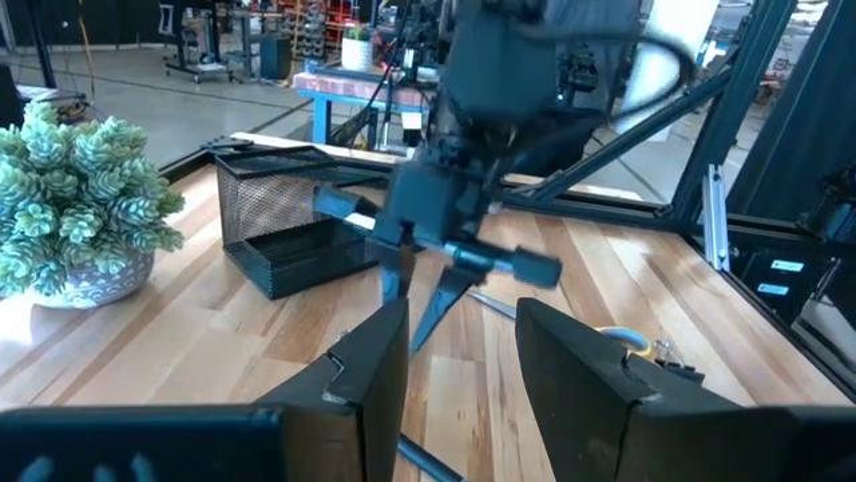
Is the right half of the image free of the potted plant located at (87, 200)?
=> Yes
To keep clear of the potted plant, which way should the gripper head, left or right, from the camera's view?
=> Right
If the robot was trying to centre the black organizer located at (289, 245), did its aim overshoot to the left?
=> No
